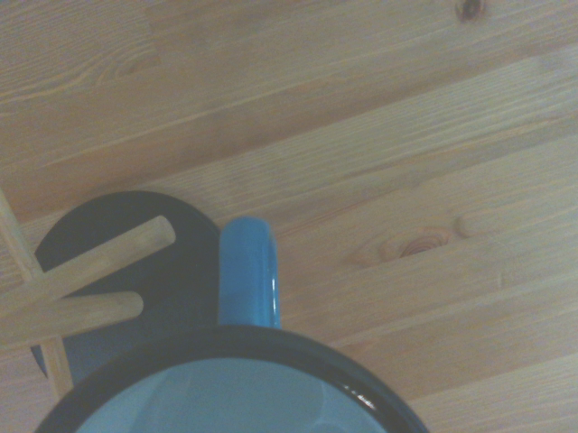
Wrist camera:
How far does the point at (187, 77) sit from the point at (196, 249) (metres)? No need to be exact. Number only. 0.13
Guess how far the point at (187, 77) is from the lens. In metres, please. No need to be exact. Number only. 0.40
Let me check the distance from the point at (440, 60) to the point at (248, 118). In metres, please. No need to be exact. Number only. 0.14
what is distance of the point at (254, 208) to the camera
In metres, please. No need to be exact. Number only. 0.39
